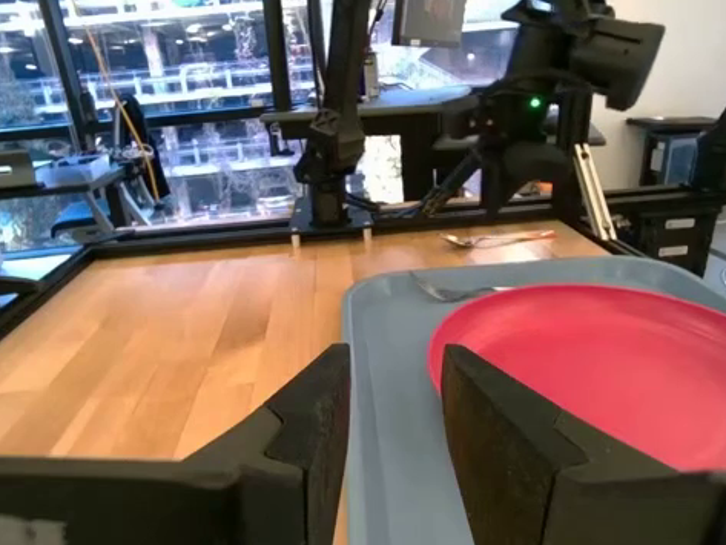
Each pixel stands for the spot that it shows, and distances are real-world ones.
Please compute the straight-line distance between pixel (72, 151) and pixel (636, 85). Reply in plain English. Answer: Somewhere around 3.13 m.
Please compute the straight-line distance between pixel (700, 165) and pixel (125, 129). Reply in plain English. Answer: Somewhere around 2.36 m.
Please compute the straight-line distance between pixel (224, 393) and pixel (418, 118). Reply in plain English. Answer: Somewhere around 0.97 m.
How far away from the viewer does pixel (224, 393) sit? Reply in plain English. Answer: Roughly 0.40 m.
Check: pixel (700, 165) nearer than 0.43 m to camera? Return a boolean. Answer: False
